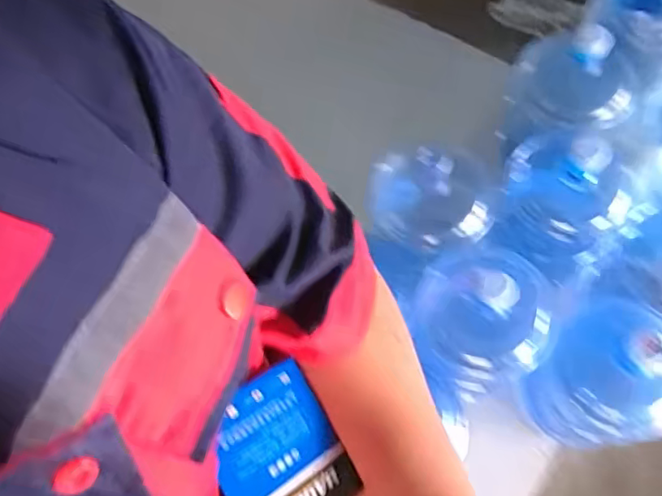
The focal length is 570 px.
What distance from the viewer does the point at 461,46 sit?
177.1 centimetres

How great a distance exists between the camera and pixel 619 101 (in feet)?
3.906

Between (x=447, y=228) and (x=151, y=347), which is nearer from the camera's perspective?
(x=151, y=347)

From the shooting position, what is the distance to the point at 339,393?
332 mm

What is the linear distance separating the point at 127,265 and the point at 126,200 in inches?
0.91

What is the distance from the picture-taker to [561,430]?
1186 mm

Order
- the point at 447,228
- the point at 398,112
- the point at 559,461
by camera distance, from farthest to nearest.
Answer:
the point at 398,112
the point at 559,461
the point at 447,228

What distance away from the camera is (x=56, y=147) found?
181 mm

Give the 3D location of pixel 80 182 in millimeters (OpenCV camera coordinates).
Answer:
(-79, -21, 188)

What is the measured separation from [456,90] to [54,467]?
6.101 ft

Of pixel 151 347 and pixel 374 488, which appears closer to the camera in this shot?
pixel 151 347

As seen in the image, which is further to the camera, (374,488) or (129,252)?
(374,488)

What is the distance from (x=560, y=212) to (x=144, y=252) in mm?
1189

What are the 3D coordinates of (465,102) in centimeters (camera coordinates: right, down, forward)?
(44.8, -48.6, 187.9)

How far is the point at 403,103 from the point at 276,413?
1.871 m

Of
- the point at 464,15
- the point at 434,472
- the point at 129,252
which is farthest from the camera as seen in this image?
the point at 464,15

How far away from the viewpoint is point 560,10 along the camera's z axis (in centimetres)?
161.7

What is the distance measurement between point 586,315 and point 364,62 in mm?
1340

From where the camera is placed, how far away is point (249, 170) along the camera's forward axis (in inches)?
10.46

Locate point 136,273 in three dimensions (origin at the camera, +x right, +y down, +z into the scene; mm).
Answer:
(-68, 9, 209)

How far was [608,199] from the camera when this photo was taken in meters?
1.161

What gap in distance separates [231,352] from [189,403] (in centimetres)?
2.5

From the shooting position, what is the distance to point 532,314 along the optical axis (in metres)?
1.070
